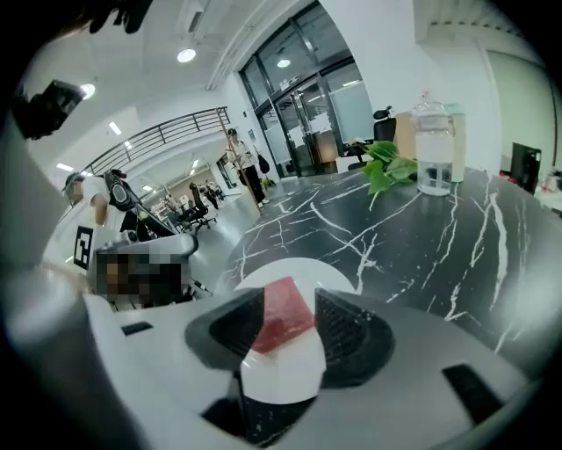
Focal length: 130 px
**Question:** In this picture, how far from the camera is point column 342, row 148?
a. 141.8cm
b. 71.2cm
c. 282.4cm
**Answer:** c

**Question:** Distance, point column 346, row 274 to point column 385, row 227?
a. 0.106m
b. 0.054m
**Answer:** a

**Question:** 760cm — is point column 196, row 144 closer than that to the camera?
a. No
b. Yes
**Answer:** b

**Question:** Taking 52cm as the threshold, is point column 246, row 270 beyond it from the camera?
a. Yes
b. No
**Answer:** b

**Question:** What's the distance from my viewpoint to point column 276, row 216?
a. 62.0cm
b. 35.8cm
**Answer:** b

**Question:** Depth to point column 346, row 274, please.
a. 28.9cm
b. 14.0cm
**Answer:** b

